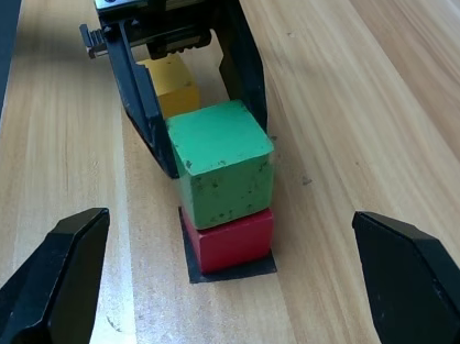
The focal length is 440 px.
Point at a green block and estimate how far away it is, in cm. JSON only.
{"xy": [219, 161], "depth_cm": 18.8}
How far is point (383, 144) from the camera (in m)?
0.295
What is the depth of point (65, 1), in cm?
43.5
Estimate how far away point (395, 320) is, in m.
0.103
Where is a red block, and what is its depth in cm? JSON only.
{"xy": [228, 240], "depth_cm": 22.2}
